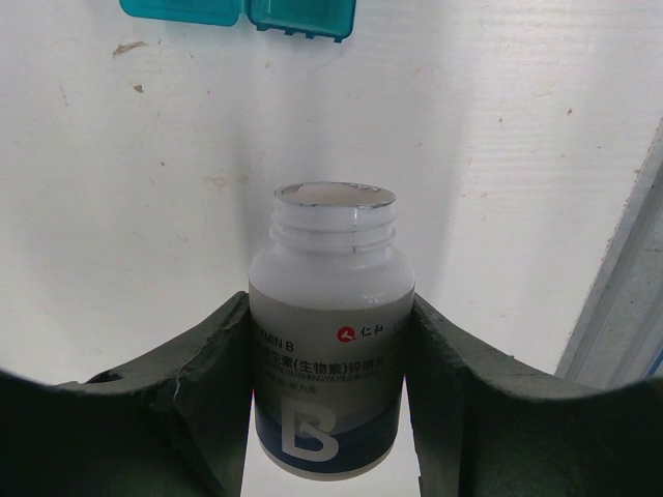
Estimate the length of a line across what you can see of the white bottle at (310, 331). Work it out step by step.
Actual size: about 4.5 cm
Endpoints: (253, 331), (407, 331)
Size in the image = 407 - 253 = 154 px
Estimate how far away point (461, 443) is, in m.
0.076
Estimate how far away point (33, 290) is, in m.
0.249
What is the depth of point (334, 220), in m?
0.102
